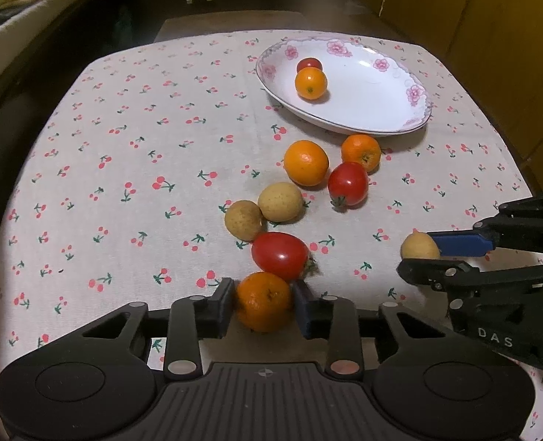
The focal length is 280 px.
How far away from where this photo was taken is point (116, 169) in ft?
0.691

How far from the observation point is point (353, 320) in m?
0.086

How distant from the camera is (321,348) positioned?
15.7cm

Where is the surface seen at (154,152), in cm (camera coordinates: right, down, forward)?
(-10.2, -5.9, 22.2)

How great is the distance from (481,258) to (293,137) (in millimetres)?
204

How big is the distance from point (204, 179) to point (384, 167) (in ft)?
0.513

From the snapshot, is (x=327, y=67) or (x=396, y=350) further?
(x=327, y=67)

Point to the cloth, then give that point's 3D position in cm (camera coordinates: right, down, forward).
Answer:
(118, 194), at (-12.4, -2.2, 19.9)

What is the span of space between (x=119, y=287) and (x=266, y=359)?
0.108 metres

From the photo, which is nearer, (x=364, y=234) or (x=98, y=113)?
(x=364, y=234)

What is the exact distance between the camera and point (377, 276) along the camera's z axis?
18.3 centimetres

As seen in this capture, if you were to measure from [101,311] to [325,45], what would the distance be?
36.5 centimetres

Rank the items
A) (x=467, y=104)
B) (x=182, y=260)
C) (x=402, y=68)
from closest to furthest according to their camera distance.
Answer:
(x=182, y=260) < (x=402, y=68) < (x=467, y=104)

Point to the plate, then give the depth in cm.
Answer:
[376, 95], 27.6 cm

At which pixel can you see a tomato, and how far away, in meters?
(279, 256), 0.161 meters

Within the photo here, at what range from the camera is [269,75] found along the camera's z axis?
0.837 feet

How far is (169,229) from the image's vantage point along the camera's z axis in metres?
0.189

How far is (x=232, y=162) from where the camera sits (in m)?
0.222

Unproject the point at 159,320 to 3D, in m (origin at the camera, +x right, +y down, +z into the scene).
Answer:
(-0.041, 0.037, 0.091)

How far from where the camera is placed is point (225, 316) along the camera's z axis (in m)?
0.112
